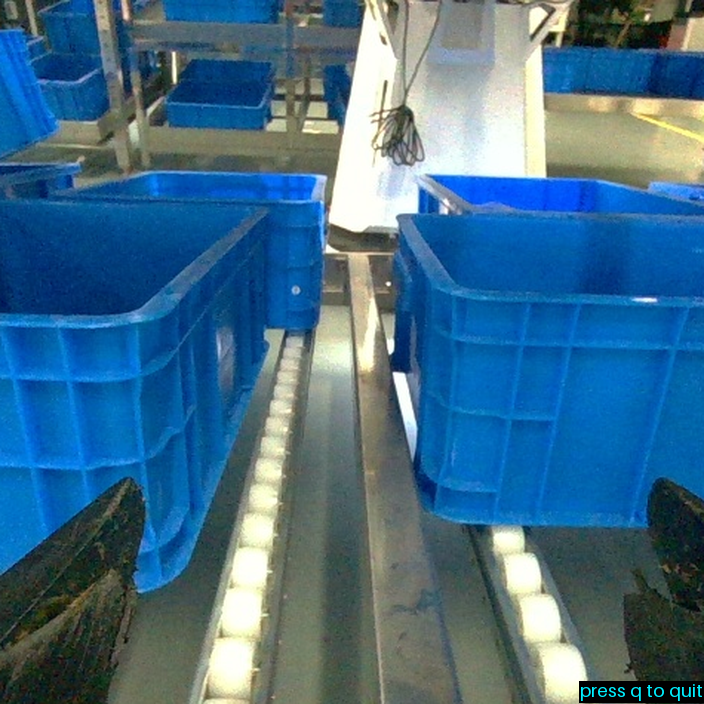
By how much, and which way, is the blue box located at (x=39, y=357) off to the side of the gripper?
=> Left: 14.8 cm.
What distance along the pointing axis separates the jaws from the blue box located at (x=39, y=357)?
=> 16.2 cm.
